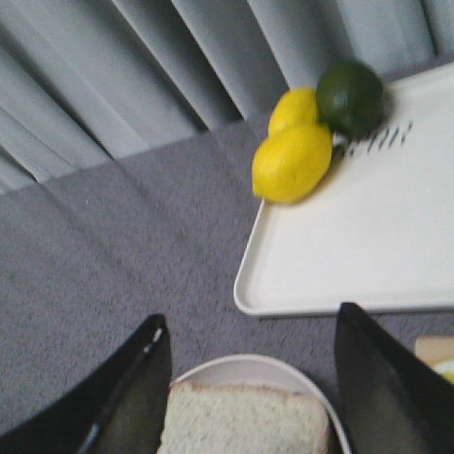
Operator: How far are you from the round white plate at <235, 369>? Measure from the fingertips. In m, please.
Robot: 0.232 m, roughly.
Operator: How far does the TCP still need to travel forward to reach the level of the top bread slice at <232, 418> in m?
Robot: Looks like 0.130 m.
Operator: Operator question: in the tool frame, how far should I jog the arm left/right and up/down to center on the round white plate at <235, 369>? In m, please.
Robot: Aligning the claw with the round white plate at <235, 369> in the end effector's frame takes 0.012 m to the left and 0.150 m down.
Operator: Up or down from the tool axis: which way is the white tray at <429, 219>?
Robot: In the end effector's frame, pointing straight at the white tray at <429, 219> requires the gripper to move down.
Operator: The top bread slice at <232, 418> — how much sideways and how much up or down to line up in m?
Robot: 0.013 m to the left and 0.149 m down, roughly.
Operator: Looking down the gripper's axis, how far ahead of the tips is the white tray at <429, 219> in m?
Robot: 0.246 m or so.
